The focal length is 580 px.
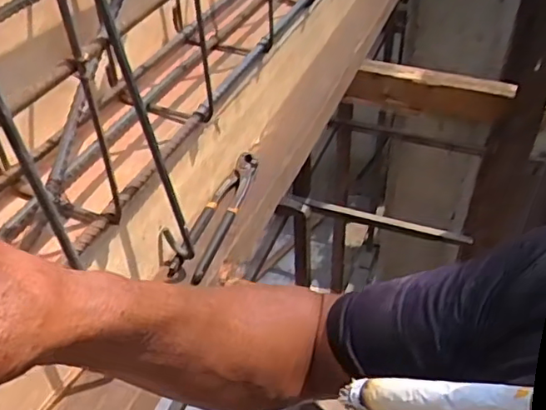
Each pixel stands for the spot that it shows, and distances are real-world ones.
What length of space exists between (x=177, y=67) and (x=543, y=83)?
25.69 inches

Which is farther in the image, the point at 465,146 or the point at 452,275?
the point at 465,146

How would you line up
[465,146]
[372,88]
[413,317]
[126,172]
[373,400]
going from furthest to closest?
[465,146], [372,88], [126,172], [413,317], [373,400]

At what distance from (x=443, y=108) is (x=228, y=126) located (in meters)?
0.55

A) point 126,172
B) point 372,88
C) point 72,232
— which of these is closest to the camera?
point 72,232

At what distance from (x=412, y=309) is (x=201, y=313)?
13.1 centimetres

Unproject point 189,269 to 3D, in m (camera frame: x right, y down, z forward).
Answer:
(-0.095, 0.073, 0.657)

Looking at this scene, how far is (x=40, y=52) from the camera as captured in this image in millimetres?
594

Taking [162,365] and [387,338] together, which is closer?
[162,365]

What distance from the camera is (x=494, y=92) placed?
3.498 feet

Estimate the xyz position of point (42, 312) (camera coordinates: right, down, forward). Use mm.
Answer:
(-94, 44, 237)

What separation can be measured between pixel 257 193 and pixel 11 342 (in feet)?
1.87

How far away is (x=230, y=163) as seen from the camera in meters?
0.80

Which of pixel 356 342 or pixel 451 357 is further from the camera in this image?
pixel 356 342

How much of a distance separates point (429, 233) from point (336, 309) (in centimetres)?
180.4

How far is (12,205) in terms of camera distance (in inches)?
21.62

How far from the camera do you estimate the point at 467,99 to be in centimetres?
109.1

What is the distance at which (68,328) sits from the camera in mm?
247

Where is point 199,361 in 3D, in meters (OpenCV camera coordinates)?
(-0.043, 0.091, 0.337)

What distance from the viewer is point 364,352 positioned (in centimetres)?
36.5

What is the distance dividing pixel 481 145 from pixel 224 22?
2.08 meters

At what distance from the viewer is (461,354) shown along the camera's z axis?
323mm

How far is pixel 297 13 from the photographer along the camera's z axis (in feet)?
2.96
